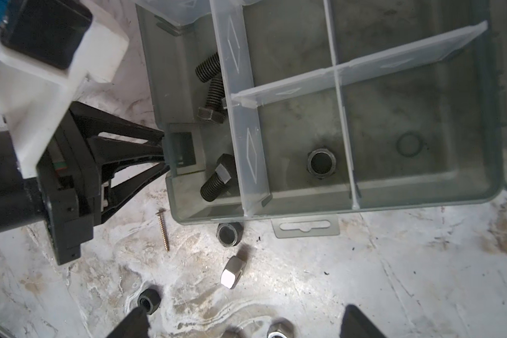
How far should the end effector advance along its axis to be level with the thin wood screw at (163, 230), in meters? 0.147 m
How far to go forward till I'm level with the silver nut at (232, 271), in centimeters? 9.5 cm
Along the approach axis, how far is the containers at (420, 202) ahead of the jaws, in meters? 0.053 m
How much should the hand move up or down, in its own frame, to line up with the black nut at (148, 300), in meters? Down 0.143 m
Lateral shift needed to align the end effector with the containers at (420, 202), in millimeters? Right 94 mm
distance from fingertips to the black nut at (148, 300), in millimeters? 212 mm
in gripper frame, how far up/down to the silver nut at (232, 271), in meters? Down 0.078 m
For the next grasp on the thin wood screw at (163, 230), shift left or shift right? Left
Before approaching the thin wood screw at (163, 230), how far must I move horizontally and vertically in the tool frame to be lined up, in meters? Left 0.081 m; down 0.079 m
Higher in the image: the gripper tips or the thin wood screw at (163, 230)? The thin wood screw at (163, 230)
